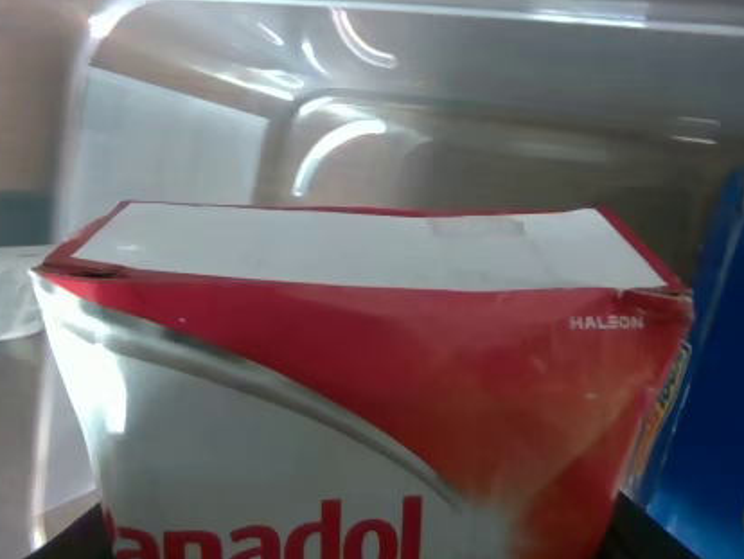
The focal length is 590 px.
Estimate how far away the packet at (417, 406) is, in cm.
6.3
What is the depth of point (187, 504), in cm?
6.1
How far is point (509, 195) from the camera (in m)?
0.14
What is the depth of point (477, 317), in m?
0.06
